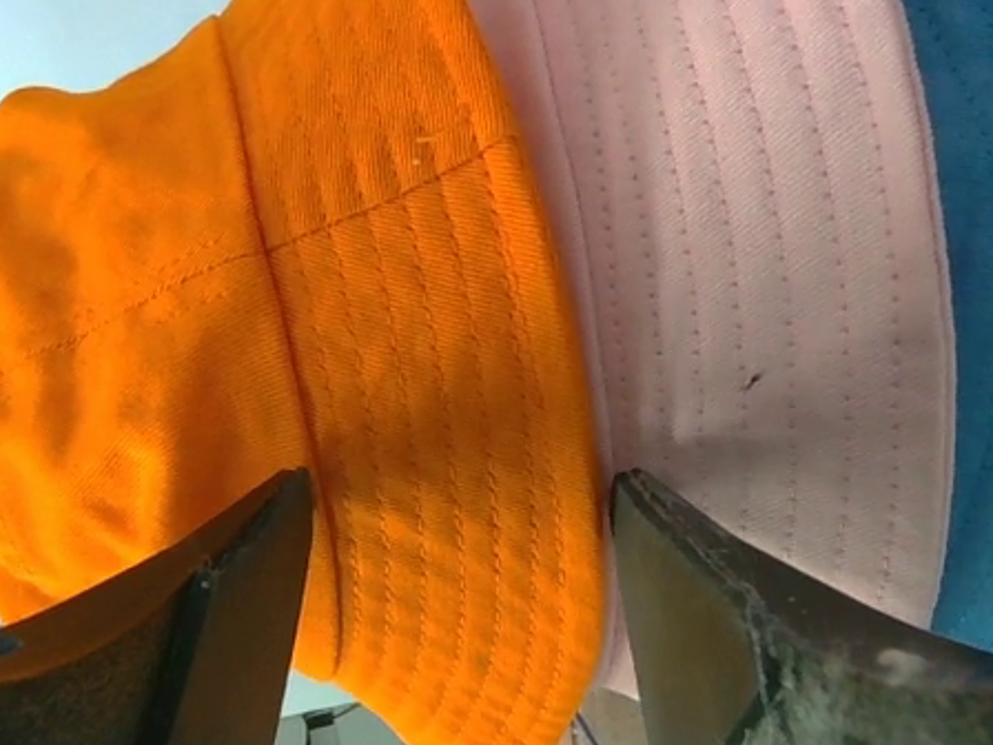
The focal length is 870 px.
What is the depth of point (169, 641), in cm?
7.9
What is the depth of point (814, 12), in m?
0.121
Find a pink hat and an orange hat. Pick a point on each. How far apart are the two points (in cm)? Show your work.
Pink hat: at (697, 38), depth ≈ 12.9 cm
Orange hat: at (249, 260), depth ≈ 13.9 cm
Difference in the image plane ≈ 7.6 cm
Depth difference = 13.9 − 12.9 = 1.0 cm
Distance = √(difference in the image plane² + depth difference²) = √(7.6² + 1.0²) = 7.7 cm
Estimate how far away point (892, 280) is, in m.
0.122
